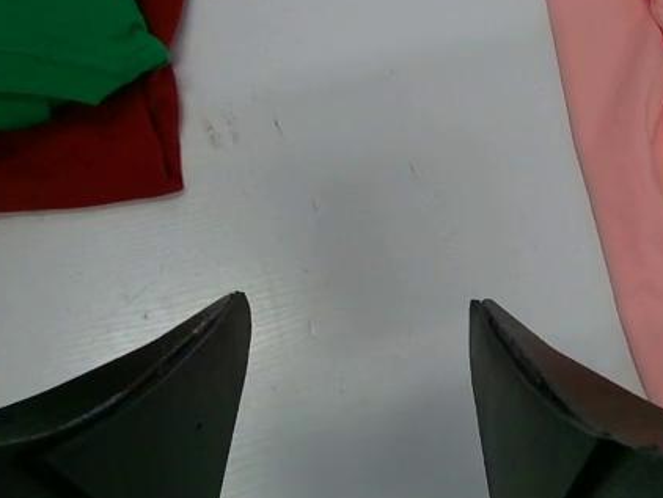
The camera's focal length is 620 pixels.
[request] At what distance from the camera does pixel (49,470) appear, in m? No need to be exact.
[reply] Roughly 0.06 m.
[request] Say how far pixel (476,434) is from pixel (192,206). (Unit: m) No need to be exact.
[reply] Roughly 0.21 m.
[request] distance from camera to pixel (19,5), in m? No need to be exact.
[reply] Roughly 0.31 m.
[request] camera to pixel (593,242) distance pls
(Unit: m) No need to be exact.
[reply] Roughly 0.37 m.
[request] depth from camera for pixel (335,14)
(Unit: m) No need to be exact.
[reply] Roughly 0.39 m.
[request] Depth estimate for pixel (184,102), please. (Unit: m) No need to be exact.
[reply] Roughly 0.37 m.
